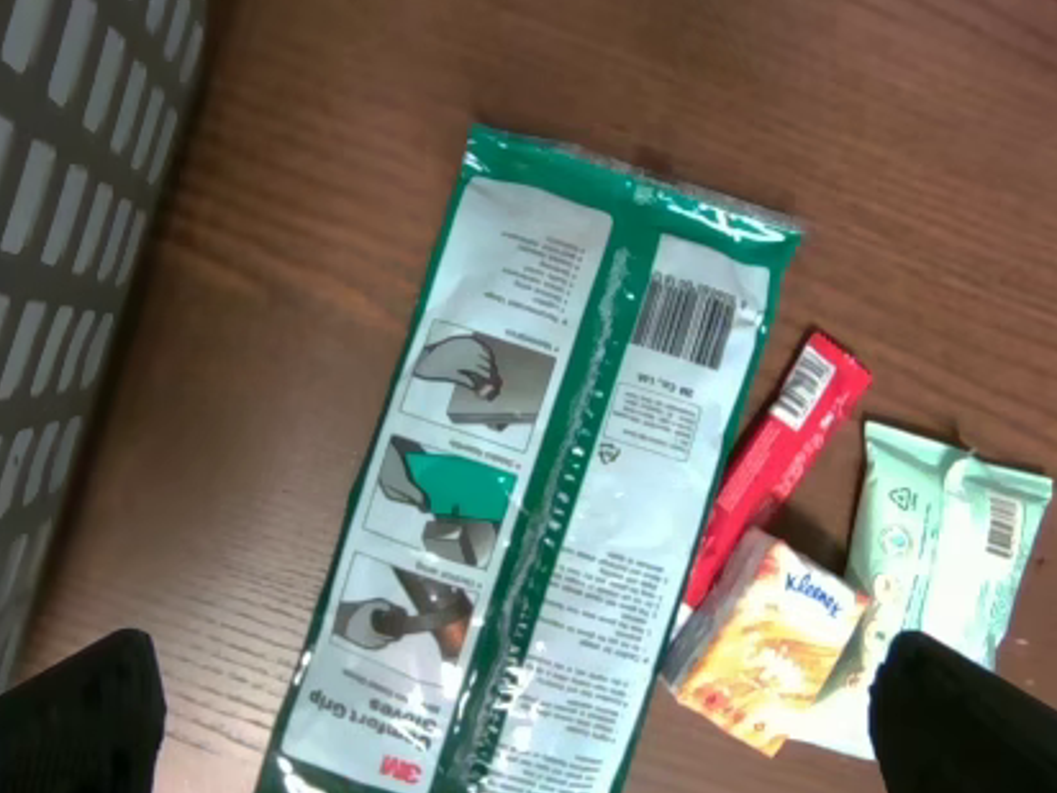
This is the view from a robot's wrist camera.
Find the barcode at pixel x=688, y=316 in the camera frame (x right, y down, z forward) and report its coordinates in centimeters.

(6.9, -2.5, 32.8)

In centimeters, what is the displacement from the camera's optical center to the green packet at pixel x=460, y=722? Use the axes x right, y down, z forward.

(-2.1, 13.1, 31.9)

